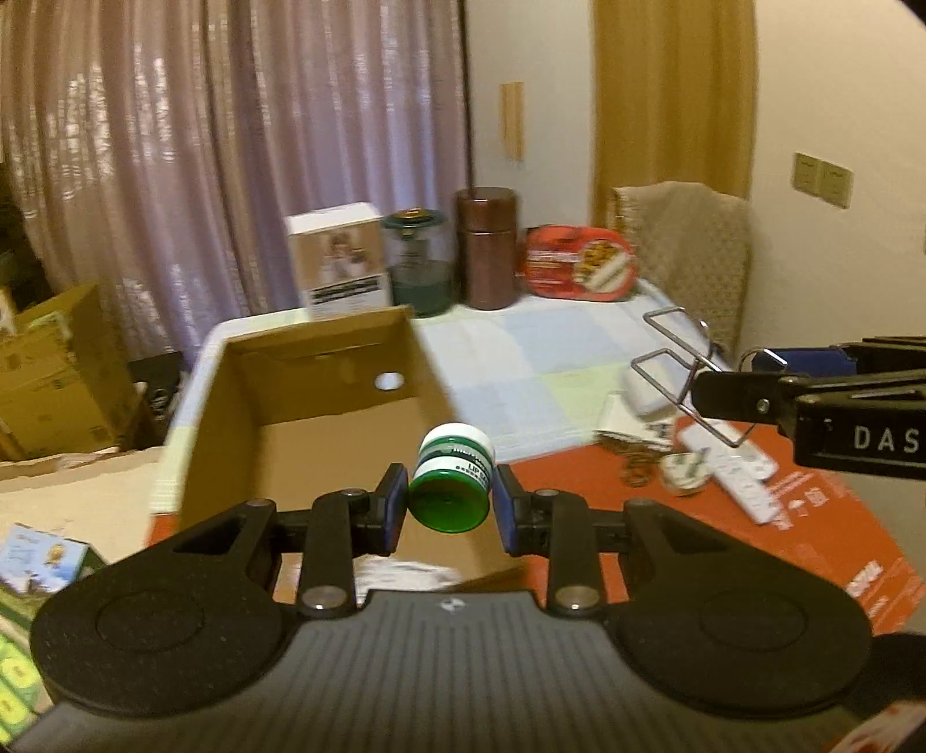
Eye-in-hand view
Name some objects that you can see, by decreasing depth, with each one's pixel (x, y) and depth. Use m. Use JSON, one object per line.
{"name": "silver curtain", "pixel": [158, 152], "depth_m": 1.111}
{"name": "chair", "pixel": [691, 241], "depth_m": 0.814}
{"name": "red food package", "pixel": [590, 263], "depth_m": 0.716}
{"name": "green lidded glass jar", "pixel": [420, 249], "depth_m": 0.657}
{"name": "brown metal canister", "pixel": [487, 217], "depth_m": 0.651}
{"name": "white and brown box", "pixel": [337, 255], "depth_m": 0.600}
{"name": "brown cardboard box", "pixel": [294, 415], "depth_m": 0.502}
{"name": "white remote control", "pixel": [695, 437], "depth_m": 0.426}
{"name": "white remote control", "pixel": [731, 473], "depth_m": 0.381}

